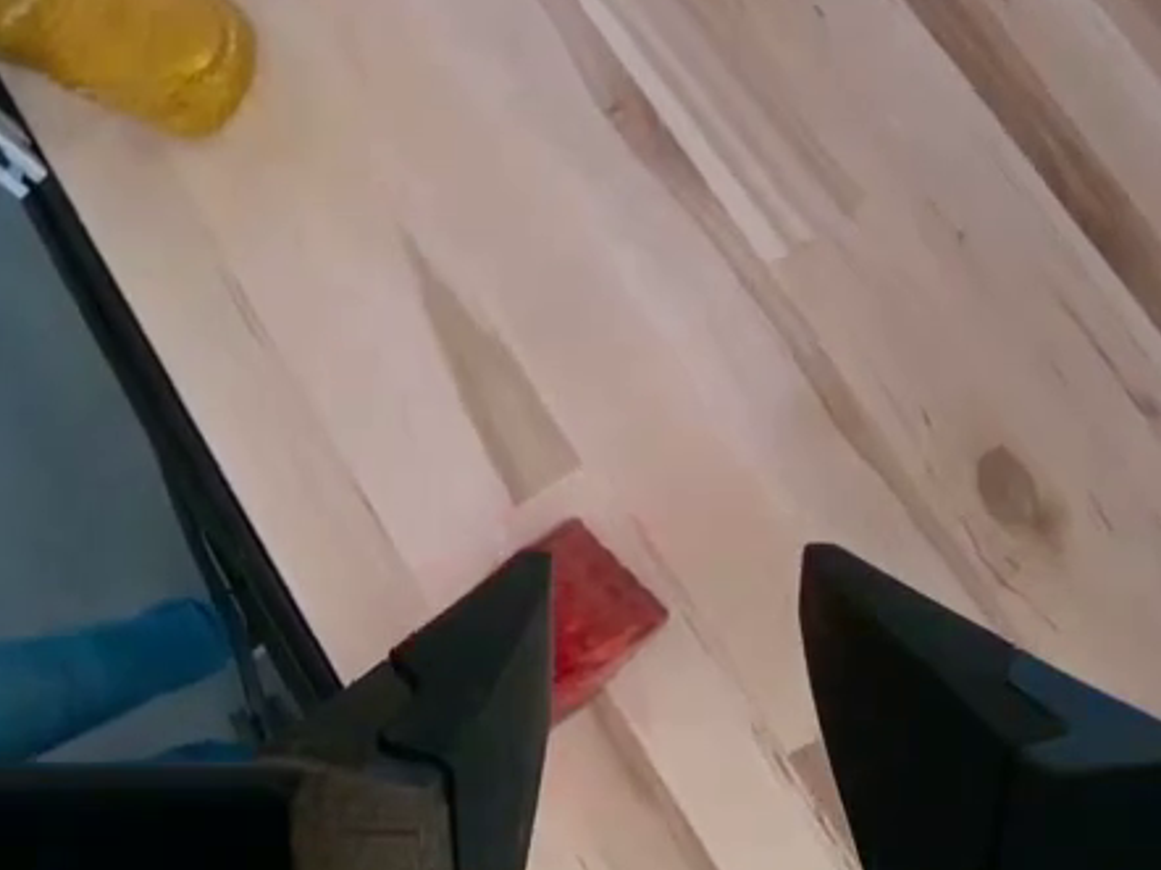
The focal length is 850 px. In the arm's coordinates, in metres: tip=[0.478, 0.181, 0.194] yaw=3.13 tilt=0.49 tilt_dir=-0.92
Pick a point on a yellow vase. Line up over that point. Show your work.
Yellow vase: at (130, 30)
Spot straight below the gripper: (806, 501)
Error right in the picture: about -0.224 m
Error up in the picture: about 0.164 m
Picture right, in the arm's axes = (cos(yaw), sin(yaw)) = (cos(3.13), sin(3.13)) = (-1.000, 0.012)
Picture up, in the arm's axes = (-sin(yaw), cos(yaw)) = (-0.012, -1.000)
Move = error right * picture right + error up * picture up = -0.224 * (-1.000, 0.012) + 0.164 * (-0.012, -1.000) = (0.222, -0.167) m
Target = tip + move = (0.478, 0.181) + (0.222, -0.167) = (0.700, 0.014) m
Length of the move = sqrt(0.222^2 + (-0.167)^2) = 0.278 m
Lined up before moving (within 0.02 m)? 0.278 >= 0.02, so no
